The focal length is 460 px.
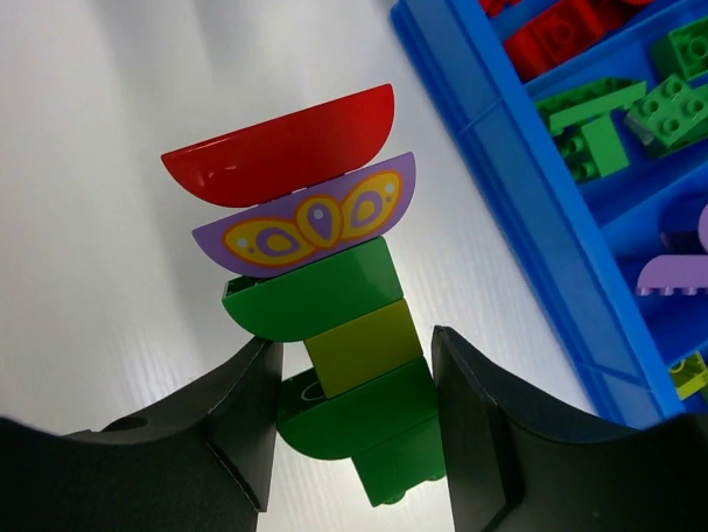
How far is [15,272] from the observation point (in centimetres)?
25.9

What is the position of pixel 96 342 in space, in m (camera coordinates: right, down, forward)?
(-0.147, 0.044, 0.264)

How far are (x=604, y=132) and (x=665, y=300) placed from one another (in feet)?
0.398

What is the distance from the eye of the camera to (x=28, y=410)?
0.853ft

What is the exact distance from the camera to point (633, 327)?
20.8 cm

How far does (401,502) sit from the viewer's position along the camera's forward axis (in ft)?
0.928

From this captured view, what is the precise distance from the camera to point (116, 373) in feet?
0.869

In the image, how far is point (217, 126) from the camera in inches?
10.61

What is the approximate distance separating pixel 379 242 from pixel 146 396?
204mm

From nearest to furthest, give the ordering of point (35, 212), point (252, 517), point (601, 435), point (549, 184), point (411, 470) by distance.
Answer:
point (601, 435)
point (252, 517)
point (411, 470)
point (549, 184)
point (35, 212)

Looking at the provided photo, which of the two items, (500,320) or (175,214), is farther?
(500,320)

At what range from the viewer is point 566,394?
0.961 feet

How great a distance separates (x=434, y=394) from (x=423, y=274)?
151mm

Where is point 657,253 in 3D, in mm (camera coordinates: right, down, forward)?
(200, -8, 293)

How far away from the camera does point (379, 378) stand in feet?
0.436

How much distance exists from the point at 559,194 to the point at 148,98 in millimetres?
228

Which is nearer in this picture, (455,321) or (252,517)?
(252,517)

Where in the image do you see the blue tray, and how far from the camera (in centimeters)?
[498,176], 26.1 centimeters
